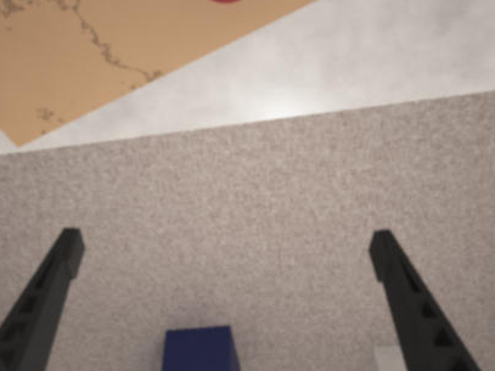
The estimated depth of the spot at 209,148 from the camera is 1585 millimetres.
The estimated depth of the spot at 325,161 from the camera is 1641 millimetres.
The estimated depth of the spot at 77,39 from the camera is 477 millimetres.
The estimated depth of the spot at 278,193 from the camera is 1731 millimetres.
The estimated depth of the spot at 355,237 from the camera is 1896 millimetres.
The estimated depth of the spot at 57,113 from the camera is 532 millimetres.
